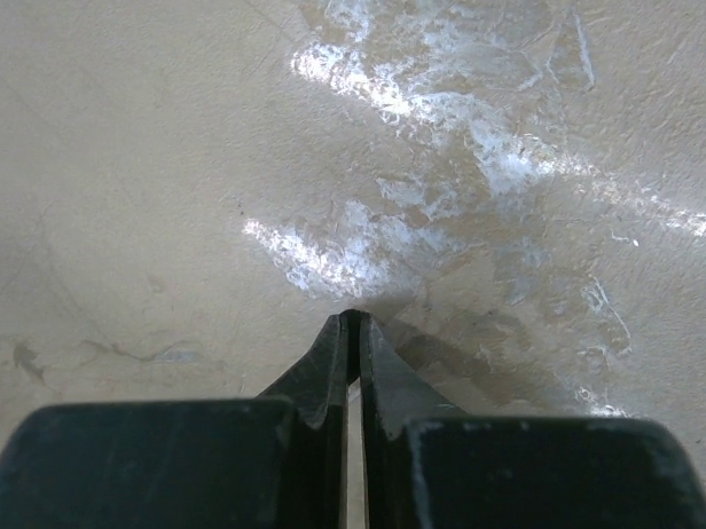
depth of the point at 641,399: 5 in
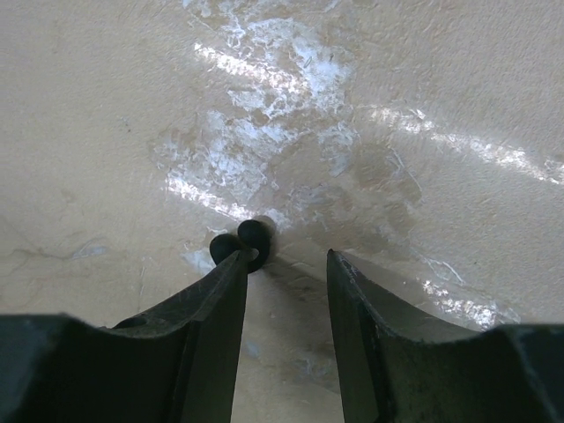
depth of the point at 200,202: 6 in
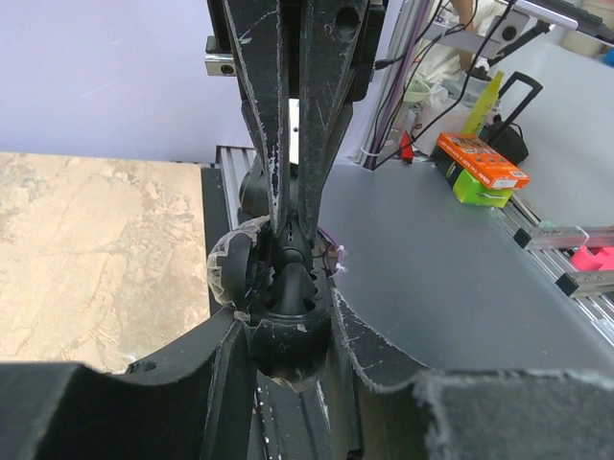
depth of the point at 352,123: 29 in
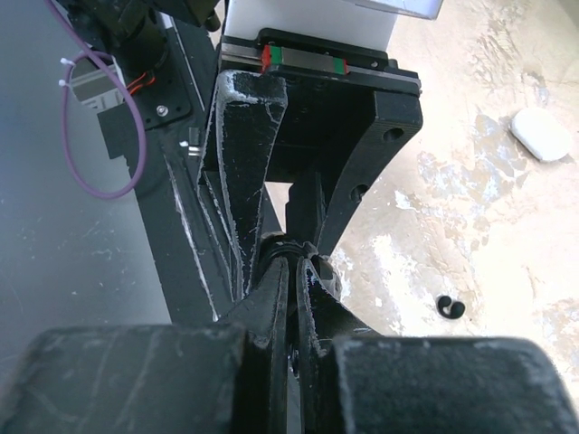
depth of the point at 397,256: 16 in
